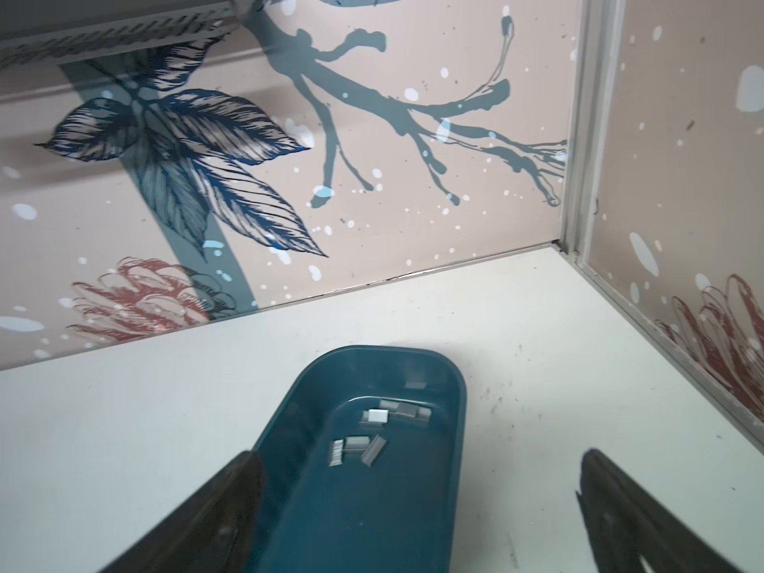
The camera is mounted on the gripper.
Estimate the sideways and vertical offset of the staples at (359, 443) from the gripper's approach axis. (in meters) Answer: 0.057 meters to the left, 0.187 meters down
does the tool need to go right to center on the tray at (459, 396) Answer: yes
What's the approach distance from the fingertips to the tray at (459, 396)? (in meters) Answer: 0.140 meters
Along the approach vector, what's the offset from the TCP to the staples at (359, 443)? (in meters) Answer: 0.153 meters
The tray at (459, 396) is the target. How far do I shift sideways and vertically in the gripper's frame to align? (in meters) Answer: 0.035 meters to the right, 0.116 meters down
